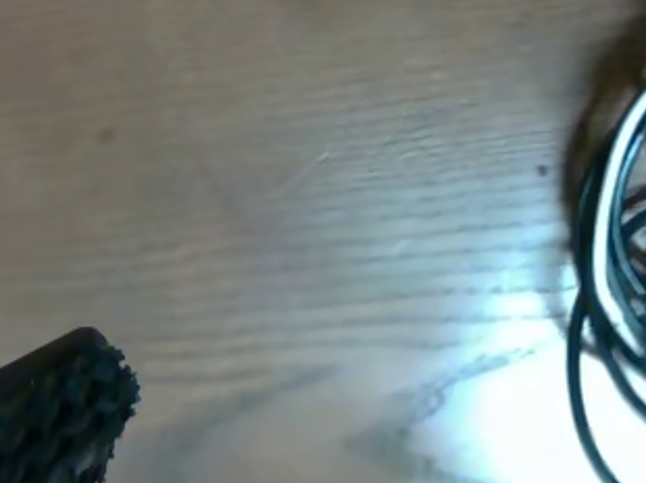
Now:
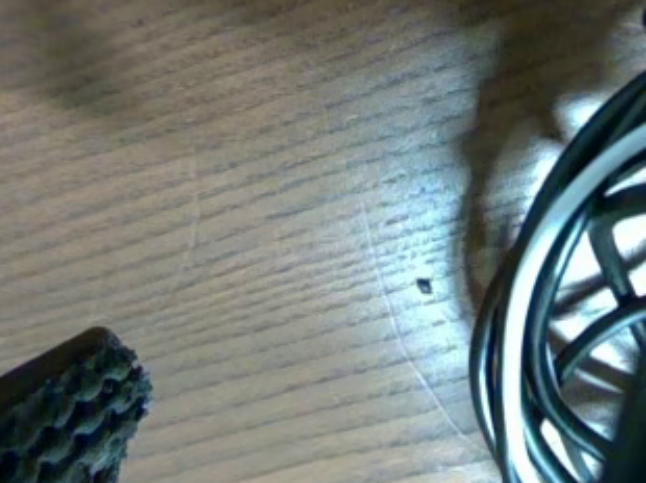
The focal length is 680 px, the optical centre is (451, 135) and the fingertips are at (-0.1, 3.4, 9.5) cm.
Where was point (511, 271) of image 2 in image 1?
[604, 151]
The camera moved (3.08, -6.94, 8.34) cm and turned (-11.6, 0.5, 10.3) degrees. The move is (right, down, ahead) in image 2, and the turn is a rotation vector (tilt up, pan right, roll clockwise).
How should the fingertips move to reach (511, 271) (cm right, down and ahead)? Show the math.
Match in image 1: (604, 151)
Lens distortion: small
Corrected for the turn = (604, 151) rotated by (11.6, -0.5, -10.3) degrees = (589, -15)
Parallax in y = -15 - 271 = -286 px
Pixels from centre = -15 - 135 = -150 px
Depth = (focal length * move down - pixels from centre * move ahead) / parallax = (680 * (-6.94) - (-150) * 8.34) / (-286) = (-4719.2 - (-1251)) / (-286) = -3468.2 / (-286) = 12.1 cm
Right of the camera = (x - centre x) * depth / focal length = (511 - 451) * 12.1 / 680 = 1.1 cm
Down from the camera = (y - centre y) * depth / focal length = (271 - 135) * 12.1 / 680 = 2.4 cm
Offset = (right, down, depth) - fingertips = (1.1, 2.4, 12.1) - (-0.1, 3.4, 9.5) = (1.2, -1.0, 2.6) cm
Is that point where the fingertips would close? no
